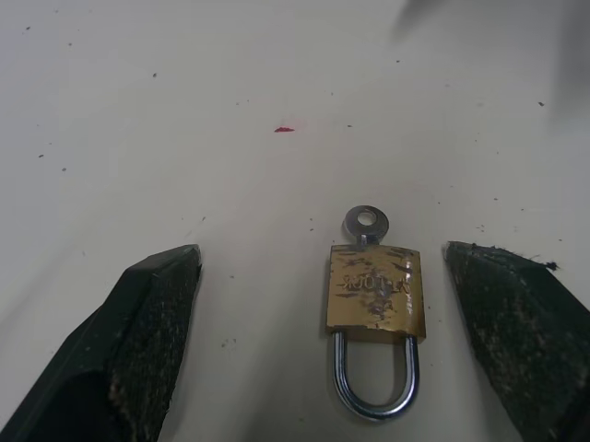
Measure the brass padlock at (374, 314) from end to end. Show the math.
Real size ≈ 5.7 cm
Edge pixels: (367, 206), (382, 419)
Size in pixels = √((382 - 367)² + (419 - 206)²) = 214 px
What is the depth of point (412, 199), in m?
0.115
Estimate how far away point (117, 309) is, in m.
0.065
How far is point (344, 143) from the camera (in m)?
0.129
